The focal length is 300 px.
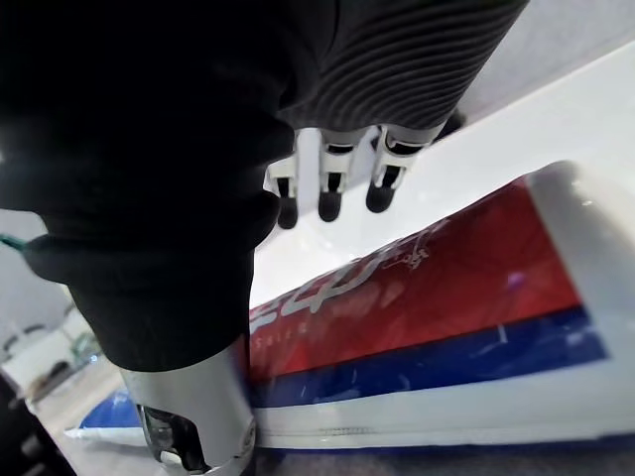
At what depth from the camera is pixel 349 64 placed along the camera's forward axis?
6.2 centimetres

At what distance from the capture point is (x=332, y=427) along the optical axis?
6.6cm

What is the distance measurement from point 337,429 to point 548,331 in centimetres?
4.4

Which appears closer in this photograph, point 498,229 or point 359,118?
point 498,229

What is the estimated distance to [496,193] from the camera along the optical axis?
67mm

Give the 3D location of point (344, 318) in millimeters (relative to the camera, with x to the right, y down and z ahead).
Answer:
(9, 17, 75)

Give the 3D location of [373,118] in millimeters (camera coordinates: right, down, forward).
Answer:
(18, -36, 83)

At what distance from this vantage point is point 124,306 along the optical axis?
59 mm

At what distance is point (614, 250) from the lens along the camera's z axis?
45 millimetres

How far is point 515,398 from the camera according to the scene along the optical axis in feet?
0.152

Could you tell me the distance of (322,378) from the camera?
7.1 cm

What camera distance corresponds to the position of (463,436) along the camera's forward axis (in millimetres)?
49

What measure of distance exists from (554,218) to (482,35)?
0.131 feet

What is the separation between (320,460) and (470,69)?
98 millimetres

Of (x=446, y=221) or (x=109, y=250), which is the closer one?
(x=109, y=250)

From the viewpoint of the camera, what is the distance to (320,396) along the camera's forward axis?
69mm

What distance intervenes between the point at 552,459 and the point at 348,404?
34 millimetres

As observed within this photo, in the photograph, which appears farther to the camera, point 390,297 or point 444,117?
point 444,117

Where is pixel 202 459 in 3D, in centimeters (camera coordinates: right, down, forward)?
(-2.5, 5.0, 7.2)
